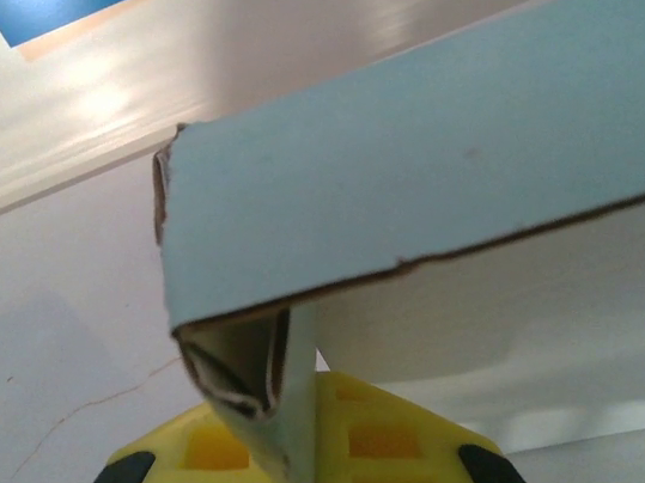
The difference in camera distance, the surface at column 46, row 298 minus the surface at column 14, row 481, is 11 centimeters.
The difference in camera distance, the surface at column 256, row 73 minus the surface at column 140, row 358, is 23 centimeters.
The difference in camera distance, the surface at column 154, row 103 minus the surface at column 40, row 248, is 9 centimeters.
The camera's distance to the surface at column 4, row 456 comes out to 20 centimeters.
The estimated distance from the surface at column 154, row 103 to the surface at column 40, row 248 is 18 centimeters.
The distance of the surface at column 140, row 358 from the surface at column 46, row 298 is about 12 centimeters.
